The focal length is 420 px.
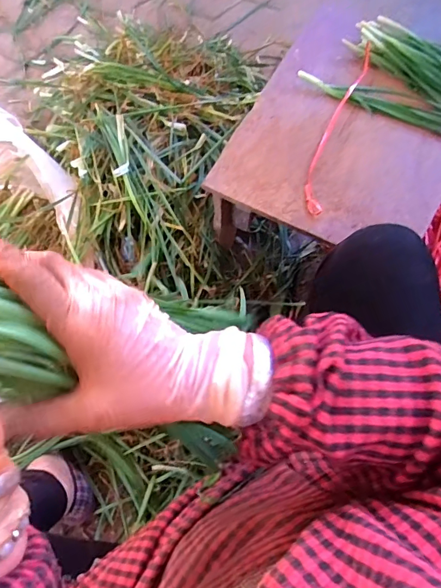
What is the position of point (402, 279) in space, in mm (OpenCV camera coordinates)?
(195, -16, 455)

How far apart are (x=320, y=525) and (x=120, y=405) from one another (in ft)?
0.454

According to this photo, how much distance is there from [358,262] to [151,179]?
42.5 cm

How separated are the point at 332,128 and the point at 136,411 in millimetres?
586

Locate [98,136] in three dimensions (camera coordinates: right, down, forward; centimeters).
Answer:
(-22.9, -29.4, 79.2)

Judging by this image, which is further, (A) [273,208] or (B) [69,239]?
(B) [69,239]

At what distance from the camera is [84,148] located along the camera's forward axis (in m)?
0.775

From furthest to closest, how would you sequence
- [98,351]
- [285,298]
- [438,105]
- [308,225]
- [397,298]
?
[285,298]
[438,105]
[308,225]
[397,298]
[98,351]

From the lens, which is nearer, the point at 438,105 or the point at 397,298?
the point at 397,298

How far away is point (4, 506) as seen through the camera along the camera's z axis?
0.658 ft

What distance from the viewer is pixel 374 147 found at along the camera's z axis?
2.206ft

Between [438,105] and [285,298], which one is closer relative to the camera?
[438,105]

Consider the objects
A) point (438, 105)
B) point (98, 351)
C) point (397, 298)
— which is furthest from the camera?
point (438, 105)

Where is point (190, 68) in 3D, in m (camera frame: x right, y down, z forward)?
(-0.069, -0.525, 0.989)

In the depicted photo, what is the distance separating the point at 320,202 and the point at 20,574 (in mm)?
564

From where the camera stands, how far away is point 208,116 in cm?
87.4

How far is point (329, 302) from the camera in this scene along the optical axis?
522mm

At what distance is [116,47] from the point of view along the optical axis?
92.3 cm

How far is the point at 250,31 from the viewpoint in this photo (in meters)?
1.230

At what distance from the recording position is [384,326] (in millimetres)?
487

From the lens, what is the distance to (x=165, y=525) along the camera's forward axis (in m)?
0.417

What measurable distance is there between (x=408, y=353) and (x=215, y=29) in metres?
1.263

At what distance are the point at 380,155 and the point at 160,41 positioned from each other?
68.3cm
